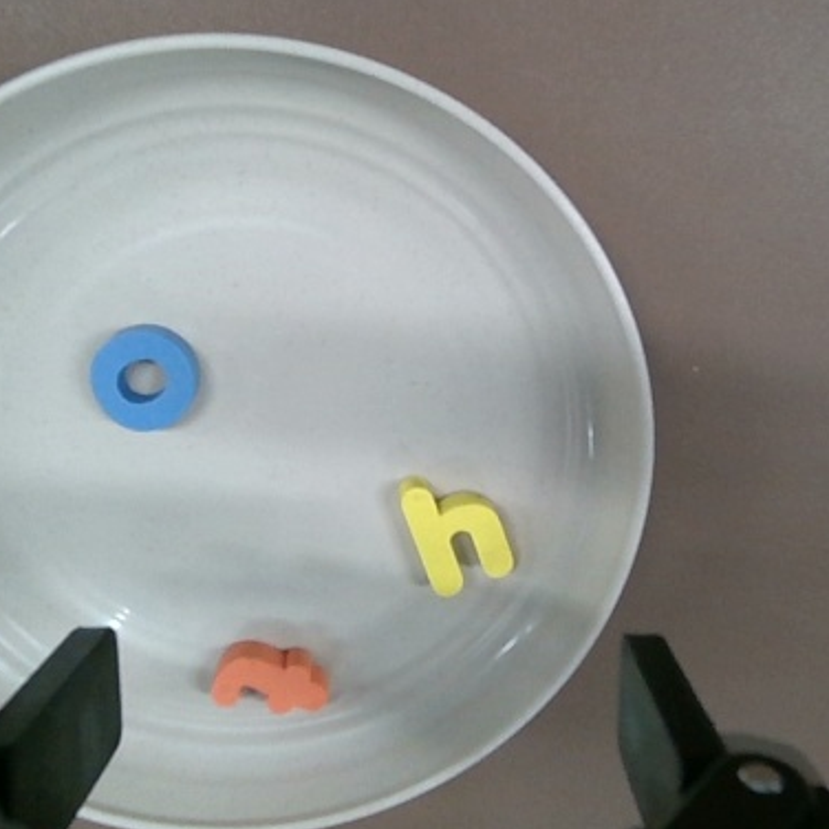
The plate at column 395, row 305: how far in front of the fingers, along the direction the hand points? 58 mm.
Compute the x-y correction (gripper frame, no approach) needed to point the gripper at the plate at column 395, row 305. 2 mm right; 63 mm up.
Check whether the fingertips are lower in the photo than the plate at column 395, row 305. Yes.
